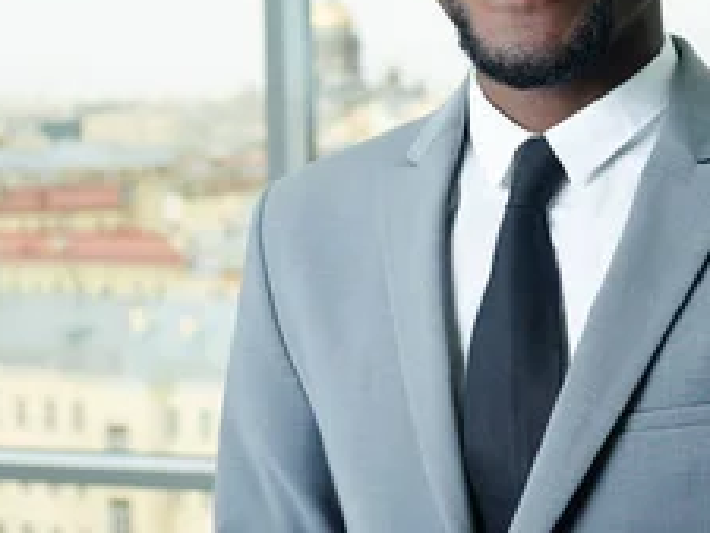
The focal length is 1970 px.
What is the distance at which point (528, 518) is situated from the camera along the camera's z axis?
47.2 inches

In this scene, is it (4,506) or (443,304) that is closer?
(443,304)

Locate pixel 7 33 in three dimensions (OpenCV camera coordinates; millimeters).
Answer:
(-931, -626, 5264)

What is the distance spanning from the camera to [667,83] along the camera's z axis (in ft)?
4.36

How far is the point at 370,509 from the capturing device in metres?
1.28

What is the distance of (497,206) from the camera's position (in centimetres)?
135

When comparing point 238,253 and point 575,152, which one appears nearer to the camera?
point 575,152

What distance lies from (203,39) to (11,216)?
2.54ft

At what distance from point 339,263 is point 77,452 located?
407 cm

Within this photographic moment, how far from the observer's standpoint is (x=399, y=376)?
50.8 inches

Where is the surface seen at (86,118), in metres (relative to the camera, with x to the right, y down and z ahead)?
(-0.71, -0.39, 5.23)

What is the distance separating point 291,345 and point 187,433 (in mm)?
3916

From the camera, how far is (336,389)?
1314 mm

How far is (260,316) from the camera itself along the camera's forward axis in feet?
4.56

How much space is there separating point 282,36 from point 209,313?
2.61 feet

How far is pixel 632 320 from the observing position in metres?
1.21

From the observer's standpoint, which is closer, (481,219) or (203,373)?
(481,219)

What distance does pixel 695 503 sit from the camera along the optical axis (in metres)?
1.19

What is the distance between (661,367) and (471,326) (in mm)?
152

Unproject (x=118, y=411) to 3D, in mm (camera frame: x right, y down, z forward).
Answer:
(-636, 390, 5298)

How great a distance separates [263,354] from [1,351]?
13.6 ft
